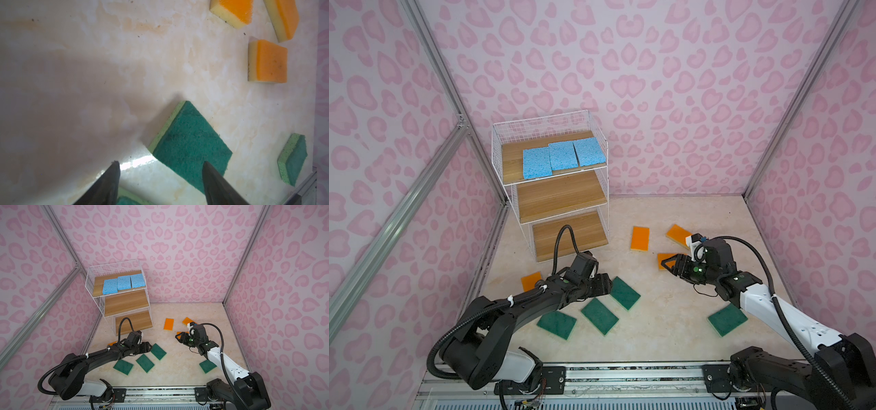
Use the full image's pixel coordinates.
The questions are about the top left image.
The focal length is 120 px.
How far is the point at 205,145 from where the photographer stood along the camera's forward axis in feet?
0.483

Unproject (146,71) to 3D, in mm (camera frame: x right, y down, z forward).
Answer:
(-16, -33, 129)

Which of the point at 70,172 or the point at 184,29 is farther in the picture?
the point at 184,29

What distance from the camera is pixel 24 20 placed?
86 millimetres

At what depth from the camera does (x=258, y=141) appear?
0.246 metres

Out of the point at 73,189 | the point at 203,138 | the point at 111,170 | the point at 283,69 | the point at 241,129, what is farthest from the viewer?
the point at 283,69

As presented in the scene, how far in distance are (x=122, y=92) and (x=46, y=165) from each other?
0.274 ft

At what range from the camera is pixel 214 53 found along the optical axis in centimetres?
17.8

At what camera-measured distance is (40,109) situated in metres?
0.091

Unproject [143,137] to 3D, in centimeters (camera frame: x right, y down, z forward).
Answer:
(-1.8, 3.8, 13.1)

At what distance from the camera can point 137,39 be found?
4.89 inches

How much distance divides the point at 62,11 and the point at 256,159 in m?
0.371

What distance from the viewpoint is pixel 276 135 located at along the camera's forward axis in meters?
0.285

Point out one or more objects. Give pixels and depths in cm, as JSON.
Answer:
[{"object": "green sponge", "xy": [190, 140], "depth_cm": 13.5}]

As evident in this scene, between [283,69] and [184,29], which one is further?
[283,69]

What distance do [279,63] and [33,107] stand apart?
1.243 feet

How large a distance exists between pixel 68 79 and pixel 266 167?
0.399 metres

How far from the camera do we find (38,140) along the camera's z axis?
0.300ft
